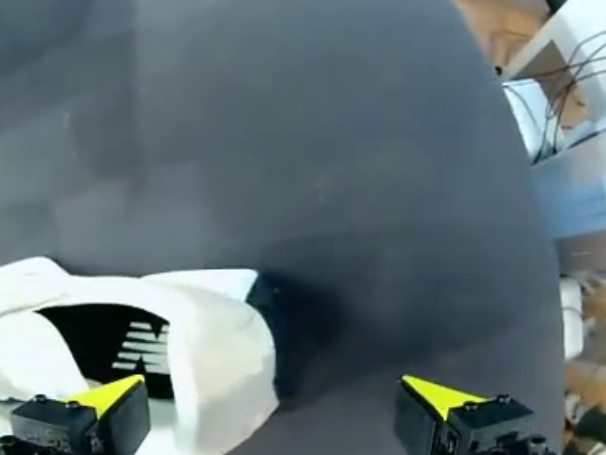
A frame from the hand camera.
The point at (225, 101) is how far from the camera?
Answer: 0.230 m
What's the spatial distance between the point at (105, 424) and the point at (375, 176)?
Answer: 0.206 m
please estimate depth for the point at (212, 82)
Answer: 0.232 m
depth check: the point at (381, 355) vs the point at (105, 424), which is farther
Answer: the point at (381, 355)
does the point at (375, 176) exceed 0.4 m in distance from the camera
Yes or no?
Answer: no
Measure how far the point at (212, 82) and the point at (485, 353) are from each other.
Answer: 0.276 m
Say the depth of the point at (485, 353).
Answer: 0.212 m
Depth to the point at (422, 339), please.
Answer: 0.211 m
